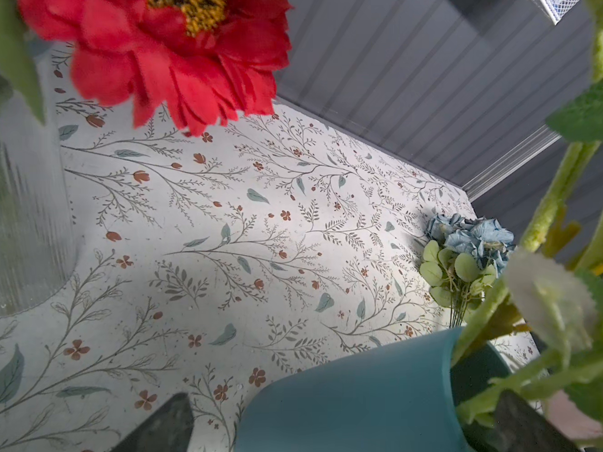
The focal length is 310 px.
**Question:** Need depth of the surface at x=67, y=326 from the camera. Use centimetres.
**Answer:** 26.0 cm

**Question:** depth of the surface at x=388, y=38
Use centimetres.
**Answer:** 53.3 cm

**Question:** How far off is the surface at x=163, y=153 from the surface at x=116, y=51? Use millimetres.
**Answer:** 340 mm

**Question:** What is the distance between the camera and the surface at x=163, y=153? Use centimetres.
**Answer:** 38.7 cm

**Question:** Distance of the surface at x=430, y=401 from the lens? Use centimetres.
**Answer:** 12.7 cm

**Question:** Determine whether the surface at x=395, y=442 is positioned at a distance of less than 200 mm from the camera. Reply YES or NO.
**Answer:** YES

